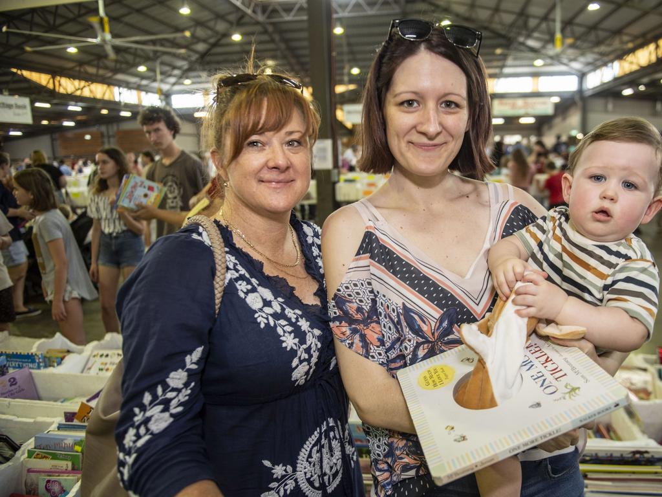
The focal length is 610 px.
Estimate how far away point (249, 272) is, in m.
0.832
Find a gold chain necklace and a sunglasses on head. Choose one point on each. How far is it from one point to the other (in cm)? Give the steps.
Gold chain necklace: at (257, 251), depth ≈ 88.6 cm
Sunglasses on head: at (448, 31), depth ≈ 88.7 cm
Offset in the image plane ≈ 42.5 cm
Depth offset = 88.7 − 88.6 = 0.1 cm
Distance = √(offset in the image plane² + depth offset²) = √(42.5² + 0.1²) = 42.5 cm
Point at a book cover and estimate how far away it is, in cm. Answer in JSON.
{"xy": [512, 420], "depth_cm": 65.0}
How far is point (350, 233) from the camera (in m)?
0.875
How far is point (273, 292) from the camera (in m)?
0.838
